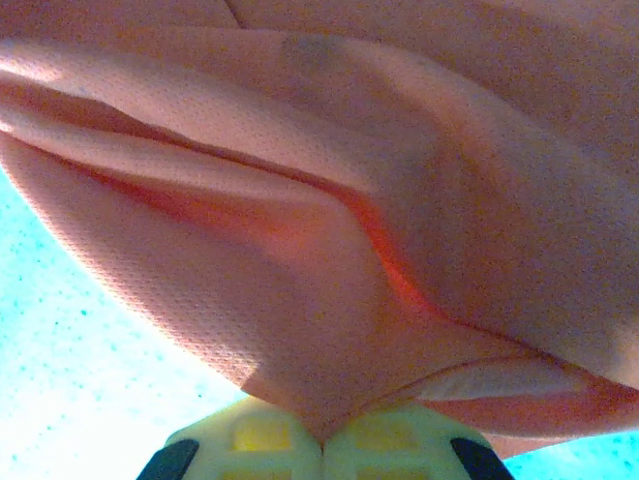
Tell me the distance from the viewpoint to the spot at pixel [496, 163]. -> 107 mm
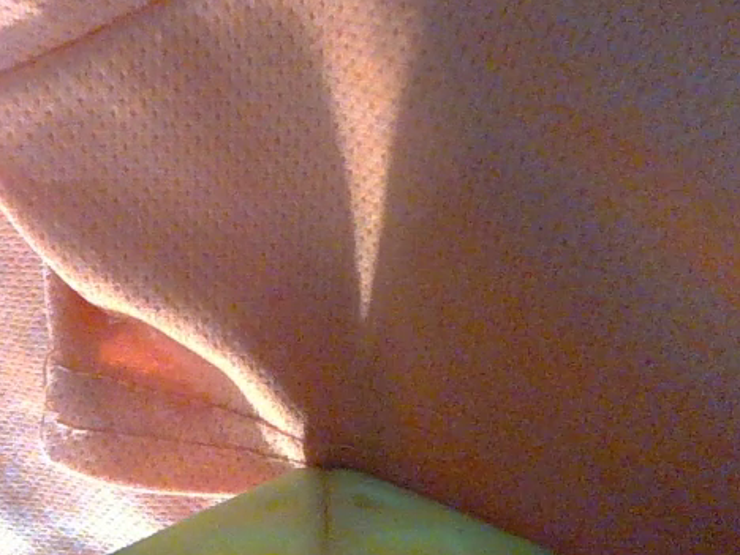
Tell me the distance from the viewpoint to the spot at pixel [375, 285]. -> 84 mm
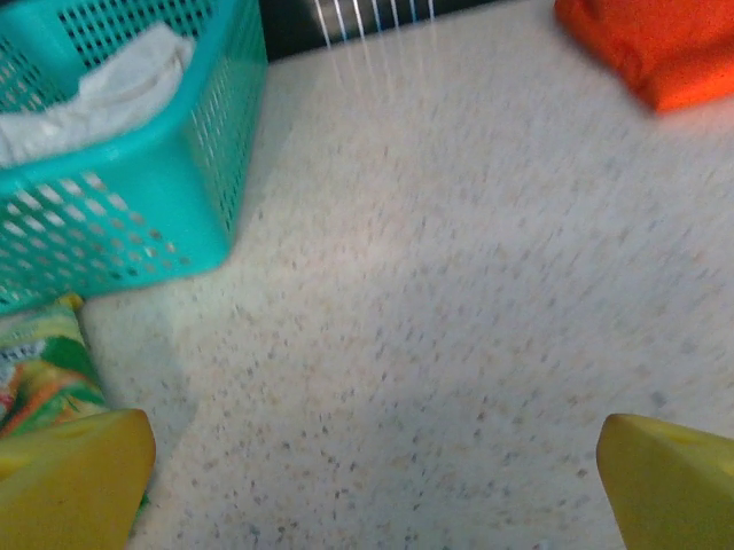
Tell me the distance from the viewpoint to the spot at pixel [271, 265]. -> 257 mm
